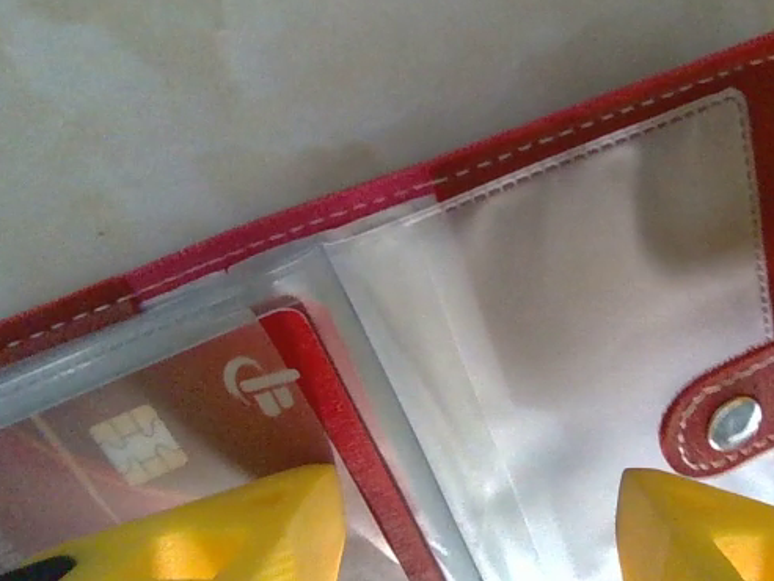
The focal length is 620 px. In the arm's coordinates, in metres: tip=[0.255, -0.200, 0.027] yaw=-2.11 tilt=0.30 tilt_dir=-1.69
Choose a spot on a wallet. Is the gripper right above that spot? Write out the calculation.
Wallet: pixel (528, 314)
Where the gripper would land: (459, 449)
Offset right in the image ≈ 0.012 m
Offset up in the image ≈ 0.022 m
Image right, in the arm's axes = (cos(yaw), sin(yaw)) = (cos(-2.11), sin(-2.11)) = (-0.513, -0.858)
Image up, in the arm's axes = (-sin(yaw), cos(yaw)) = (0.858, -0.513)
Move = offset right × image right + offset up × image up = 0.012 × (-0.513, -0.858) + 0.022 × (0.858, -0.513) = (0.013, -0.022) m
Target = tip + move = (0.255, -0.200) + (0.013, -0.022) = (0.268, -0.222) m
Length of the move = √(0.013² + (-0.022)²) = 0.026 m
Lined up (within 0.02 m)? 0.026 ≥ 0.02, so no
